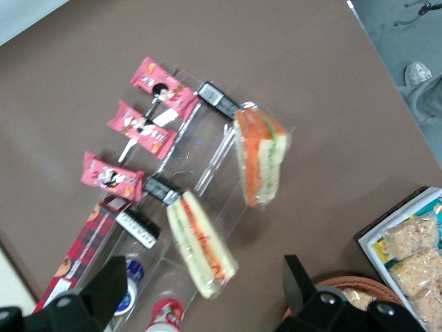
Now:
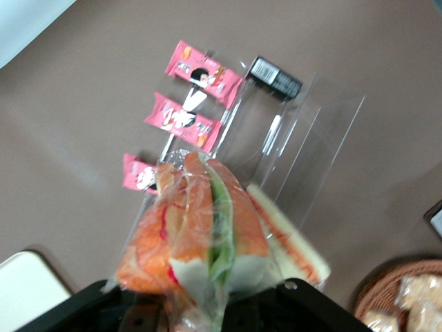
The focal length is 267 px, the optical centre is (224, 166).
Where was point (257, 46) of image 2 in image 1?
[219, 69]
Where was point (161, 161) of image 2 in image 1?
[120, 162]
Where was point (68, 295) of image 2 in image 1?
[17, 279]
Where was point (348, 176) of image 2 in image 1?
[290, 193]
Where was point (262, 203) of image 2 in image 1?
[193, 208]
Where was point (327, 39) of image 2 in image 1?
[282, 70]
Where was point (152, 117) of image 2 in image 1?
[114, 121]
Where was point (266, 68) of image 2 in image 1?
[212, 92]
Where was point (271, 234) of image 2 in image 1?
[195, 235]
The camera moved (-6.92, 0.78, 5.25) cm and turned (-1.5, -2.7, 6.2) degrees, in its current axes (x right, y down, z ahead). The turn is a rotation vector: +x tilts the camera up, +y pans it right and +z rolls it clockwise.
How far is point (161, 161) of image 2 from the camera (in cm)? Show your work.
Same point in image 1: (120, 162)
Lens distortion: small
Without the rotation = (120, 162) rotated by (1.5, 2.7, -6.2) degrees = (134, 166)
Disparity in x = 134 - 161 = -27 px
Pixels from centre = 134 - 224 = -90 px
Depth = (focal length · move right - pixels from centre · move ahead) / disparity = (267 · (-6.92) - (-90) · 5.25) / (-27) = (-1847.64 - (-472.5)) / (-27) = -1375.14 / (-27) = 50.9 cm
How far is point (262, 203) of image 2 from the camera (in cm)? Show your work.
Same point in image 1: (193, 208)
Lens distortion: small
Without the rotation = (193, 208) rotated by (1.5, 2.7, -6.2) degrees = (210, 203)
Disparity in x = 210 - 262 = -52 px
Pixels from centre = 210 - 224 = -14 px
Depth = (focal length · move right - pixels from centre · move ahead) / disparity = (267 · (-6.92) - (-14) · 5.25) / (-52) = (-1847.64 - (-73.5)) / (-52) = -1774.14 / (-52) = 34.1 cm
